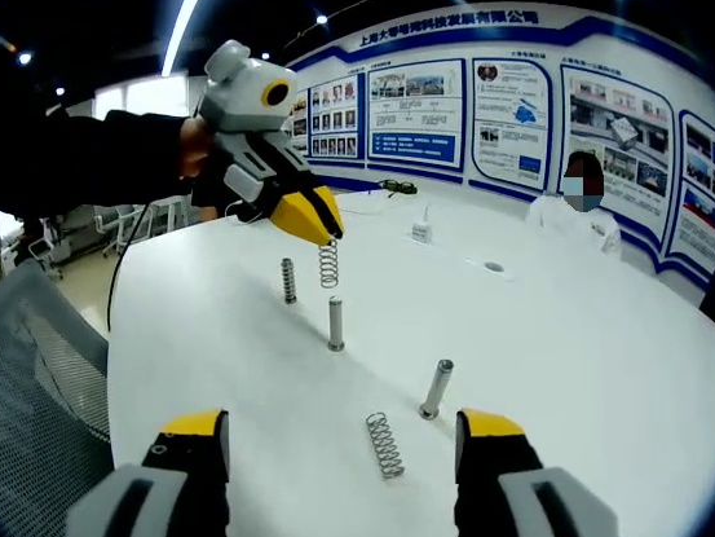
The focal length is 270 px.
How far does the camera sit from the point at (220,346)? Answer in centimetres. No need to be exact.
26 centimetres.
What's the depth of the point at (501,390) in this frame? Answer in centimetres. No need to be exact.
21 centimetres.
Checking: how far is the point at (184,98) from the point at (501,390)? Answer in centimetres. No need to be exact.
480 centimetres.
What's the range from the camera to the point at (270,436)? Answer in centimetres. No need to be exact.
17 centimetres.
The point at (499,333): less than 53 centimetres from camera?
Yes.
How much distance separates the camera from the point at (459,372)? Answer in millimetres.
237 millimetres.
